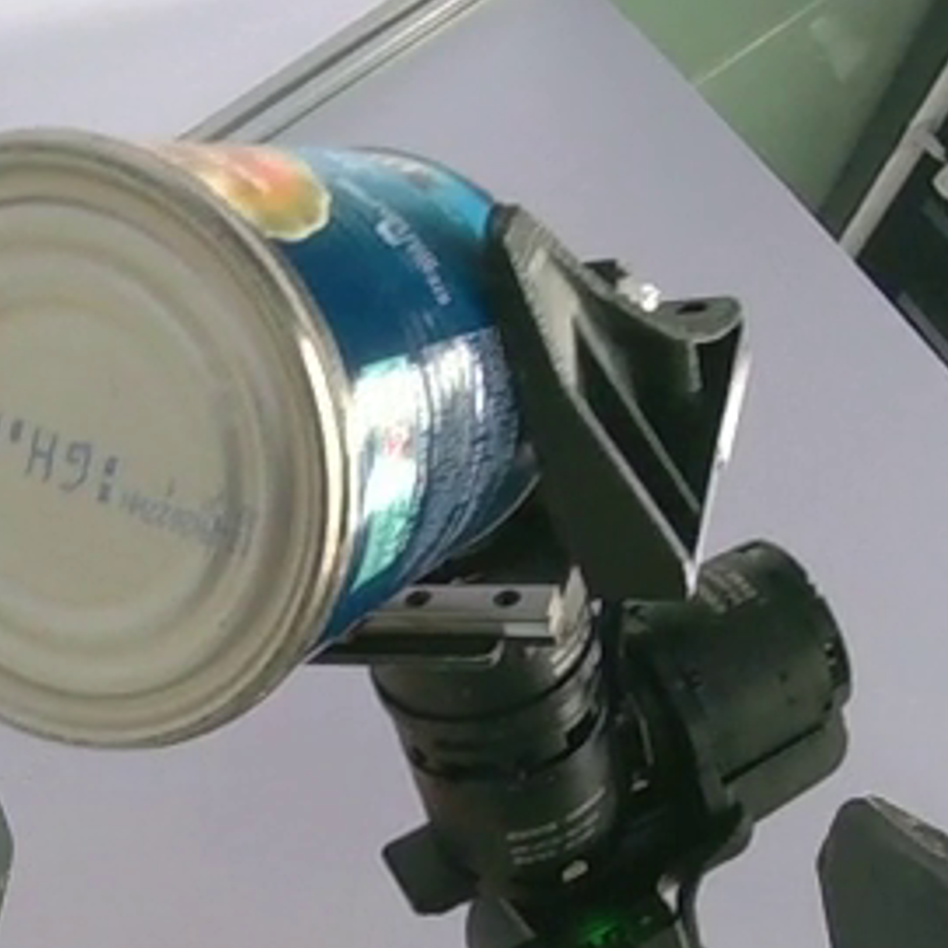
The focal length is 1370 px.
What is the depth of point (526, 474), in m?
0.252
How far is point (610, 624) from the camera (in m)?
0.366
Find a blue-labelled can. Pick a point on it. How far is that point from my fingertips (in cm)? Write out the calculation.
Where the fingertips would meet: pixel (398, 825), depth ≈ 14.9 cm
Blue-labelled can: pixel (162, 407), depth ≈ 17.6 cm
Forward = object depth − fingertip depth = 17.6 − 14.9 = 2.7 cm
Right of the fingertips ≈ -3.1 cm
Down from the fingertips ≈ -5.1 cm
Total distance = √(forward² + right² + down²) = √(2.7² + (-3.1)² + (-5.1)²) = 6.6 cm
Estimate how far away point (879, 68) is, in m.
2.291
